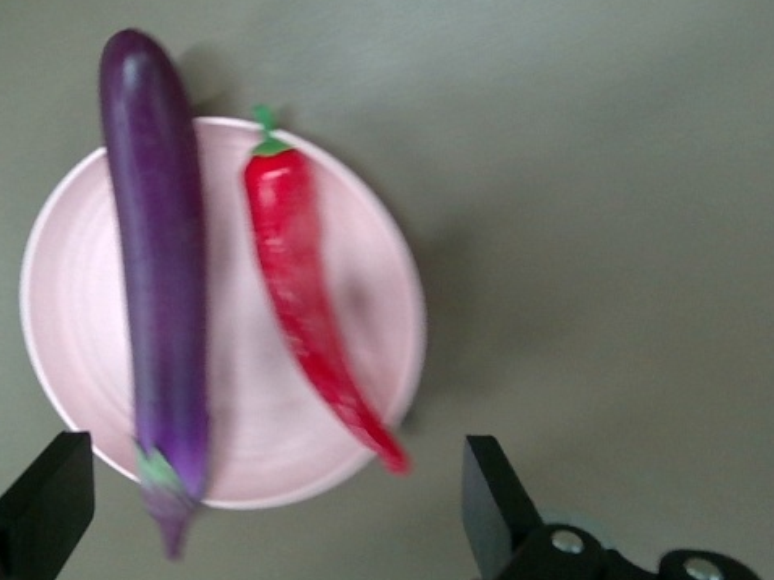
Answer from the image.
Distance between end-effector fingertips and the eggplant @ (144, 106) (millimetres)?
About 153 millimetres.

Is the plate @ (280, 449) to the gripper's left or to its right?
Left.

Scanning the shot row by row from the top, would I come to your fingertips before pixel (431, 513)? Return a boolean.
True.

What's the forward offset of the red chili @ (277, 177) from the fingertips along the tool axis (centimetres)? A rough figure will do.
About 12 centimetres.

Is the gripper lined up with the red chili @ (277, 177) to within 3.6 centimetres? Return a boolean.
False

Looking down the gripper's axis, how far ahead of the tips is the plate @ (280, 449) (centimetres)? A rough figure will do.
About 16 centimetres.

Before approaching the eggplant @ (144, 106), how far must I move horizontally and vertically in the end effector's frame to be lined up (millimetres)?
62 millimetres left, 96 millimetres up.

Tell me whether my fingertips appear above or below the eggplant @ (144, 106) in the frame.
Below.

